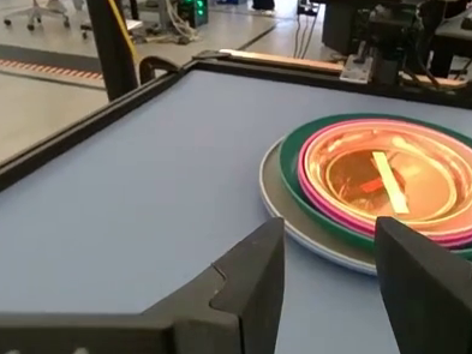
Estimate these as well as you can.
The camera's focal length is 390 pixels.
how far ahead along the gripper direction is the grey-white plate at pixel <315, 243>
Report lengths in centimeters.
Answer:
Approximately 18.7 cm.
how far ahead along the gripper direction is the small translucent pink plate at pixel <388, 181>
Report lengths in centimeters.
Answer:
Approximately 25.6 cm.
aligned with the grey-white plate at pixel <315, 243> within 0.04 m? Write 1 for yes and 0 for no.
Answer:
0
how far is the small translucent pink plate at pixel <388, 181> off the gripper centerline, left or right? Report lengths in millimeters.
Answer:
Right 81 mm.
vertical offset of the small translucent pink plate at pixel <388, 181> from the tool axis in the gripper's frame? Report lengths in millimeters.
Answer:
Down 81 mm.
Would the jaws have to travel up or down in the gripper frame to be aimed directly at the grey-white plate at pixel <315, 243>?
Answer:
Down.
